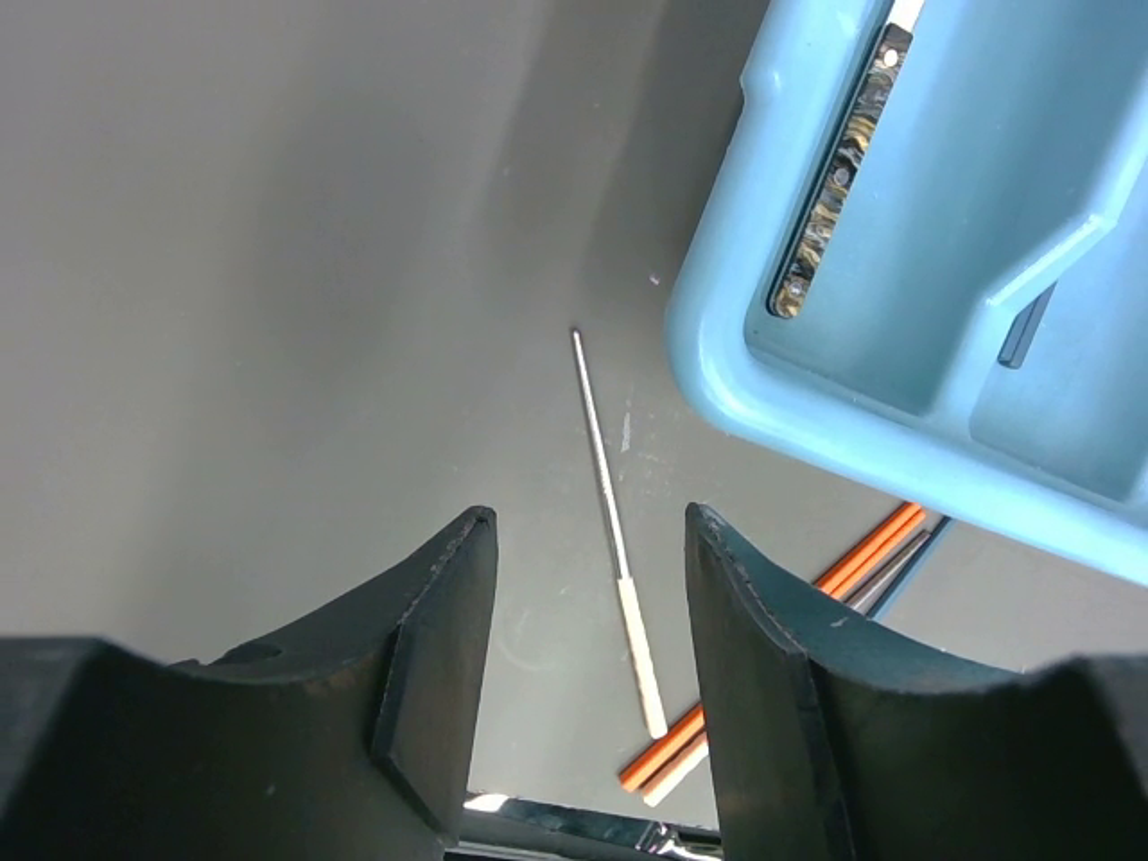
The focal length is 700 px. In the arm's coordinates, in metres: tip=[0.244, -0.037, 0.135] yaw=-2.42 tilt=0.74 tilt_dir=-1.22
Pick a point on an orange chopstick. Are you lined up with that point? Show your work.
Orange chopstick: pixel (635, 775)
Going straight down, the gripper lands at: (490, 426)
Error right in the picture ≈ 0.062 m
Error up in the picture ≈ -0.166 m
Picture right, in the arm's axes = (cos(yaw), sin(yaw)) = (cos(-2.42), sin(-2.42)) = (-0.751, -0.661)
Picture up, in the arm's axes = (-sin(yaw), cos(yaw)) = (0.661, -0.751)
Move = error right × picture right + error up × picture up = 0.062 × (-0.751, -0.661) + (-0.166) × (0.661, -0.751) = (-0.156, 0.084) m
Target = tip + move = (0.244, -0.037) + (-0.156, 0.084) = (0.088, 0.047) m
Length of the move = √((-0.156)² + 0.084²) = 0.177 m
Lined up (within 0.02 m)? 0.177 ≥ 0.02, so no
